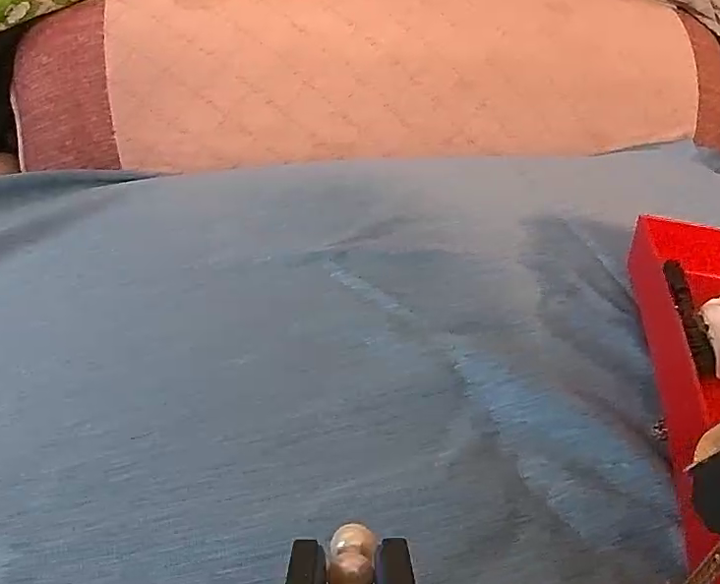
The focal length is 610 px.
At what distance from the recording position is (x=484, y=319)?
31.7 centimetres

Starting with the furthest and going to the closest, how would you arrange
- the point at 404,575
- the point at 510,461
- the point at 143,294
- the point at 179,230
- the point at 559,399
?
1. the point at 179,230
2. the point at 143,294
3. the point at 559,399
4. the point at 510,461
5. the point at 404,575

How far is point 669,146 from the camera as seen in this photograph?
61.7cm

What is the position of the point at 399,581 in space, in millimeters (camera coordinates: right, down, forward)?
(7, 50, 96)

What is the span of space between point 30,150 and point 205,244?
26.7 centimetres

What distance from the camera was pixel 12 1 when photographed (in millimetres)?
423

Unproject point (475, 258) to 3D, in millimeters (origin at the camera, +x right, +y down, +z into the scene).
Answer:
(72, -22, 372)

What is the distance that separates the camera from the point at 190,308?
31.4 cm

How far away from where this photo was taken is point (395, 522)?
0.681 feet

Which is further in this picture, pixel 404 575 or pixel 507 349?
pixel 507 349

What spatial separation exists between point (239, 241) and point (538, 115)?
1.168 ft

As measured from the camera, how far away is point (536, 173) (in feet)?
1.70

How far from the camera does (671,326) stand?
10.16 inches

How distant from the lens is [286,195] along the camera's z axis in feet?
1.45

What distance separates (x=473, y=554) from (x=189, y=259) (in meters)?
0.24

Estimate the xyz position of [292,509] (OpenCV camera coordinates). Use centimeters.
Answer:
(-2.5, 7.9, 21.0)

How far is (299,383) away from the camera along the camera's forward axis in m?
0.27

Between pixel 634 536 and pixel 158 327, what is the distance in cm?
24.5

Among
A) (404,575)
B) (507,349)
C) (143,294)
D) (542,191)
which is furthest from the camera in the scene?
(542,191)

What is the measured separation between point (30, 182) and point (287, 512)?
38.3 cm

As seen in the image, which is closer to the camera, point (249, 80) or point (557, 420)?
point (557, 420)

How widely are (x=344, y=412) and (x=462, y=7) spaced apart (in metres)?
0.45

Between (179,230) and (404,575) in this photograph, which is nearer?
(404,575)
